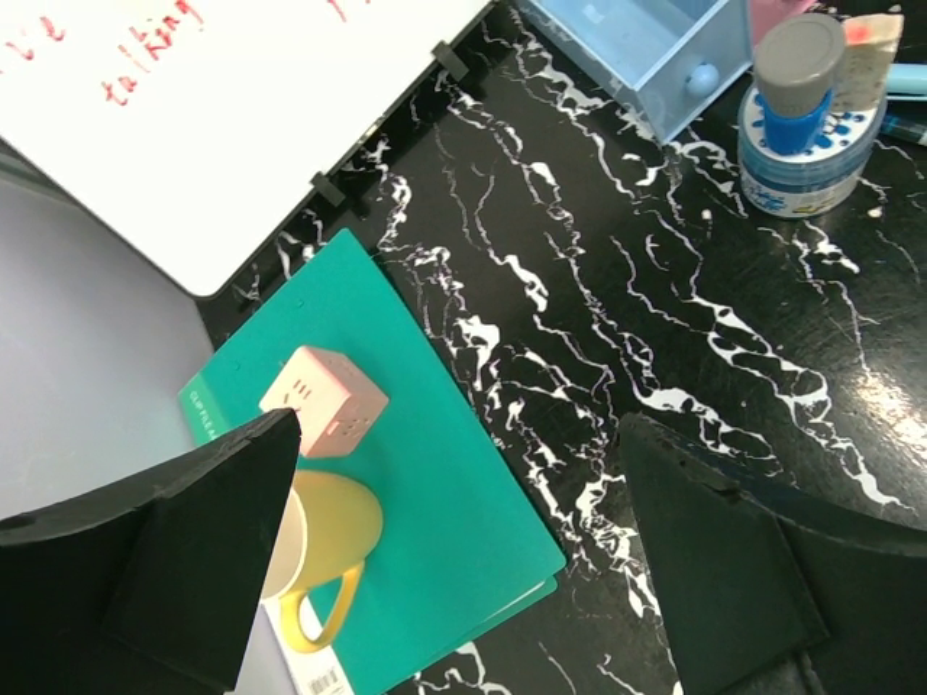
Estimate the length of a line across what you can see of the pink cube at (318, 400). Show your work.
True span ≈ 8.0 cm
Opposite edges: (284, 366), (358, 440)
Apparent span = √((358 − 284)² + (440 − 366)²) = 105 px
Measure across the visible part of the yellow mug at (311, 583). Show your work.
True span ≈ 11.3 cm
Opposite edges: (290, 648), (347, 479)
Apparent span = √((347 − 290)² + (648 − 479)²) = 178 px
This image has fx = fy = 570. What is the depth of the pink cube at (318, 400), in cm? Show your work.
Distance = focal length × true span ÷ apparent span = 570 × 8.0 ÷ 105 = 43.4 cm
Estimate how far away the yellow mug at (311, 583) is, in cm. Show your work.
Distance = focal length × true span ÷ apparent span = 570 × 11.3 ÷ 178 = 36.2 cm
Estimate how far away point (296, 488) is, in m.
0.349
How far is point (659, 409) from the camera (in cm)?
35.8
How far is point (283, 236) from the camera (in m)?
0.534
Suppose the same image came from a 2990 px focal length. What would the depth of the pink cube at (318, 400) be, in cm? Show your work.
Distance = focal length × true span ÷ apparent span = 2990 × 8.0 ÷ 105 = 227.8 cm
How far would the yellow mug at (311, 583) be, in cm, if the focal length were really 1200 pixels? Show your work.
Distance = focal length × true span ÷ apparent span = 1200 × 11.3 ÷ 178 = 76.2 cm
